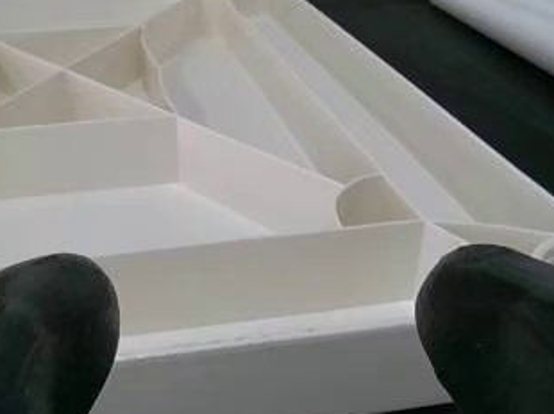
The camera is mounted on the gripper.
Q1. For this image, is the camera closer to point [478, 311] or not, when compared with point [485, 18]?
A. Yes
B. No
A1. A

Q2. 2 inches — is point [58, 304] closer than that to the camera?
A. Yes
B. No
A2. B

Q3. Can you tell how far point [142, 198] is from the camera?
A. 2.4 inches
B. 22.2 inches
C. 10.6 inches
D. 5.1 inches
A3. C

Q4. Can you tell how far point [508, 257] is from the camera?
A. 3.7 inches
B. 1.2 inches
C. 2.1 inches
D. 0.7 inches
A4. A

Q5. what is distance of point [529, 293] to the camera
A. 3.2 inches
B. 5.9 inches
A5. A

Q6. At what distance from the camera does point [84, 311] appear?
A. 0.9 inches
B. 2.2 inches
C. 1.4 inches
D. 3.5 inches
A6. D

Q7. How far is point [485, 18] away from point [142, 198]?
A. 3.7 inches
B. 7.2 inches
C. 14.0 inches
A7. C

